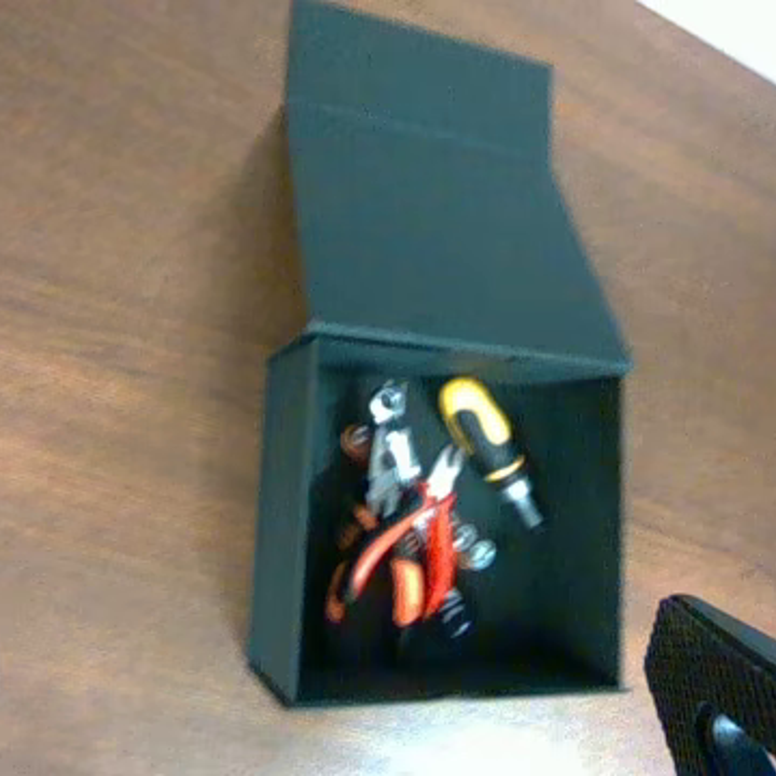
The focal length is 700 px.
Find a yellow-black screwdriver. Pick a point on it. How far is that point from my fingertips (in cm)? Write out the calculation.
Where the fingertips would meet: at (318, 636), depth ~ 9.5 cm
Yellow-black screwdriver: at (479, 427), depth ~ 43.4 cm
Ahead = object depth - fingertip depth = 43.4 - 9.5 = 33.9 cm
Right of the fingertips ~ 9.6 cm
Down from the fingertips ~ -1.0 cm
Total distance = sqrt(ahead**2 + right**2 + down**2) = sqrt(33.9**2 + 9.6**2 + (-1.0)**2) = 35.2 cm
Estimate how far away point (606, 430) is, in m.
0.419
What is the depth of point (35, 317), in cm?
38.7
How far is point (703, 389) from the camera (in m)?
0.535
